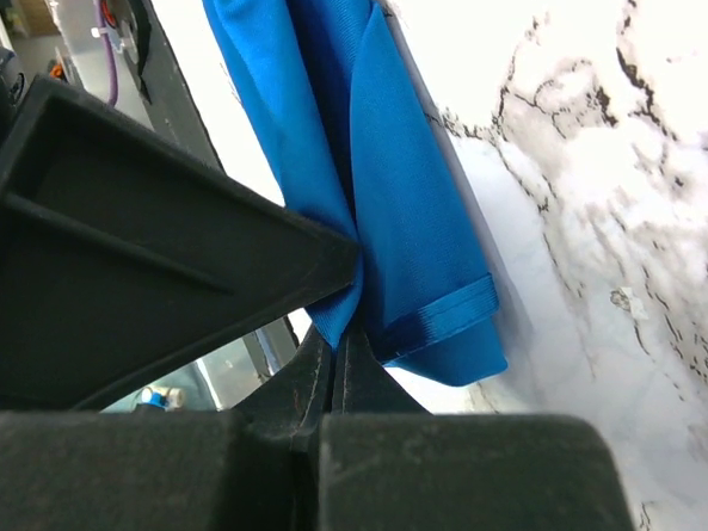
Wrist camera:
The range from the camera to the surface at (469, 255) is 4.6 inches.
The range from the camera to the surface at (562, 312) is 4.1 inches.
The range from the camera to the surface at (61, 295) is 3.8 inches.
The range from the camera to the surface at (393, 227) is 4.7 inches.
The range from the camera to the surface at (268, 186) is 9.3 inches.
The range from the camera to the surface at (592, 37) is 3.1 inches.
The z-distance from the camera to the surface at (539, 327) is 4.5 inches.
